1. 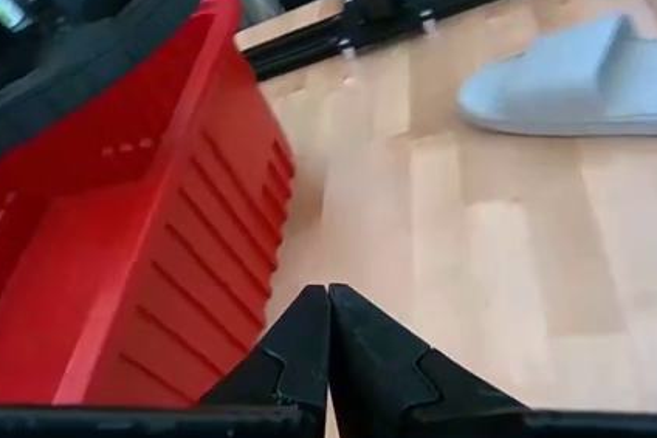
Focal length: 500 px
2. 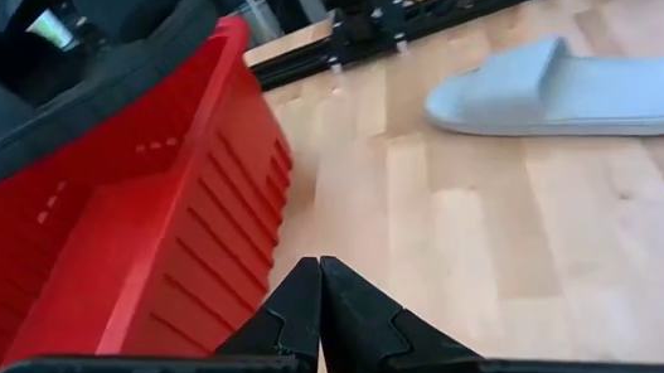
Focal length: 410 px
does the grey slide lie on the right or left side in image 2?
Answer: right
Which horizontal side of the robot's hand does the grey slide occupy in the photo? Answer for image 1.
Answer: right
